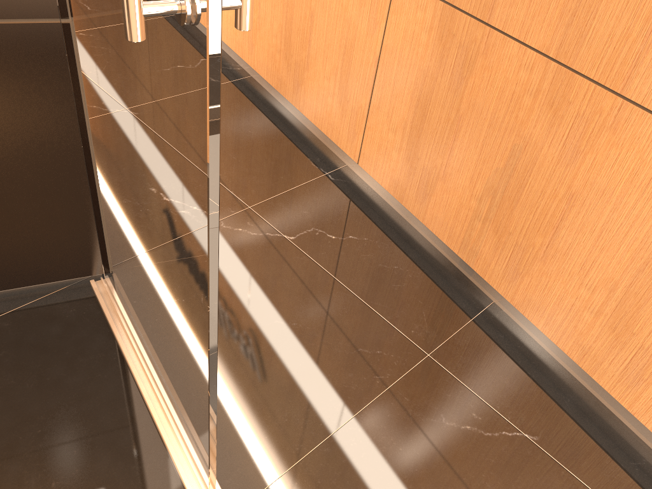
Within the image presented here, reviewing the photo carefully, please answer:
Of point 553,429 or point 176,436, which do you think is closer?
point 176,436

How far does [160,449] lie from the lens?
158 centimetres

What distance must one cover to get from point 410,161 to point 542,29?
0.77 m

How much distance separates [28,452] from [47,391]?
0.19m

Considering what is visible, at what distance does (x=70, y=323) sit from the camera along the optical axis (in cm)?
186

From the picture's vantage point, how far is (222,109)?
3.04 metres

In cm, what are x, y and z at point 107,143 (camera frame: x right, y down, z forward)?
(-51, -24, 133)

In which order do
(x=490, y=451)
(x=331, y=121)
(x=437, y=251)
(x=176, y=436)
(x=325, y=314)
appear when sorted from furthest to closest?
(x=331, y=121) > (x=437, y=251) > (x=325, y=314) > (x=490, y=451) > (x=176, y=436)

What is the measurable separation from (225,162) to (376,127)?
29.4 inches

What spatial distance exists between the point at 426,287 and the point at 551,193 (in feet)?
2.07

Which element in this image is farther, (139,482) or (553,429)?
(553,429)

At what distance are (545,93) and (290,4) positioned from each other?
4.90ft

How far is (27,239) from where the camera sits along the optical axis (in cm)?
176

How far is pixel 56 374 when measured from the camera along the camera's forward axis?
1.71m

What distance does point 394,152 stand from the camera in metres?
2.37

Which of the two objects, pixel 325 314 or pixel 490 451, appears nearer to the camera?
pixel 490 451

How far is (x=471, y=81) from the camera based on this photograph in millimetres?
1922

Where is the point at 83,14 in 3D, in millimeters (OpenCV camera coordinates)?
(-505, -479, 1174)

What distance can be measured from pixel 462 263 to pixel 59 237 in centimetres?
149

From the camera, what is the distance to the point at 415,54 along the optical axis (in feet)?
6.92

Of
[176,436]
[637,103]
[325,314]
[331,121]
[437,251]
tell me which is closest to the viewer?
[637,103]

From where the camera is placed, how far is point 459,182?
2.10m

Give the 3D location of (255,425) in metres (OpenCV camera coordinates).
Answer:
(-0.21, 0.53, 1.67)
